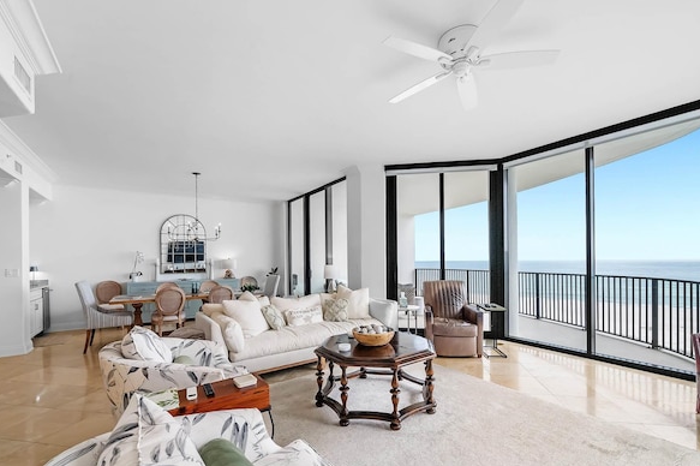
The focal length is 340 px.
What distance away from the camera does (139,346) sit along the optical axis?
7.26 ft

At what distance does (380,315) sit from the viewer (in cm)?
450

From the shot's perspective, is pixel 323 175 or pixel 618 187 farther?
pixel 323 175

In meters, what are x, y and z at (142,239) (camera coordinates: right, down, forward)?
(-4.33, 0.14, 7.13)

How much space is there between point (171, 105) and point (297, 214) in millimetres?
5273

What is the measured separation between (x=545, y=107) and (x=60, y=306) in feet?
27.1

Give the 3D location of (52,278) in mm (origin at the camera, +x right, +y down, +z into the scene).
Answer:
(-5503, 838, 6340)

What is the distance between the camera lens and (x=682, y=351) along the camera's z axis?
3.94 meters

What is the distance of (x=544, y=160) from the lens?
15.5ft

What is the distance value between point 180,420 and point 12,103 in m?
2.47

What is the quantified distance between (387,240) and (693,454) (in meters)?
3.92

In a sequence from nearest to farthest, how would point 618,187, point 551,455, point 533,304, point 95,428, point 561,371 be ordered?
point 551,455 → point 95,428 → point 561,371 → point 618,187 → point 533,304

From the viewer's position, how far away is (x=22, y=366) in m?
4.11

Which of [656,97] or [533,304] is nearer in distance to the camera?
[656,97]

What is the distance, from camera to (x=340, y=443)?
2327 mm

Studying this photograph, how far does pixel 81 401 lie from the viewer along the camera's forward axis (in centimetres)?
312

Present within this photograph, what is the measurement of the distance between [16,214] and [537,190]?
737cm

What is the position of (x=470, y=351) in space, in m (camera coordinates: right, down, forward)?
(1.51, 1.48, 4.17)

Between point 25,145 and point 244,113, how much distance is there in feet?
10.3

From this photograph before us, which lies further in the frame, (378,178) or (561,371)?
(378,178)

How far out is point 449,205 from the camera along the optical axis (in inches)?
216

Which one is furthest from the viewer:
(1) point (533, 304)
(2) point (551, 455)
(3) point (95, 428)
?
(1) point (533, 304)

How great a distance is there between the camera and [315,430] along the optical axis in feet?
8.24
